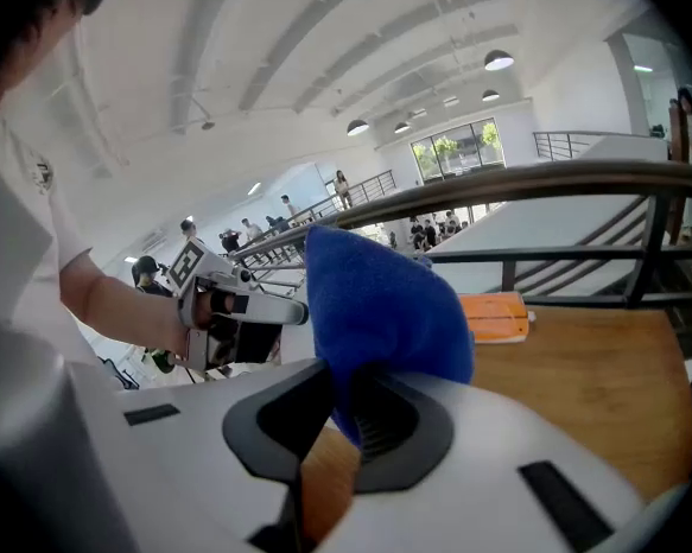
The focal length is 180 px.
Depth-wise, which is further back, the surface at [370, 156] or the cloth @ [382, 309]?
the surface at [370, 156]
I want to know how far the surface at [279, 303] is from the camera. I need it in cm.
17.3 cm
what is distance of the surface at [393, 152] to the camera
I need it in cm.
669.0 cm
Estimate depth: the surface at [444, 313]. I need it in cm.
9.5 cm
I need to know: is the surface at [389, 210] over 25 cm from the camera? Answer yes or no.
yes
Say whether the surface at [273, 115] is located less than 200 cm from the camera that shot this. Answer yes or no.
no
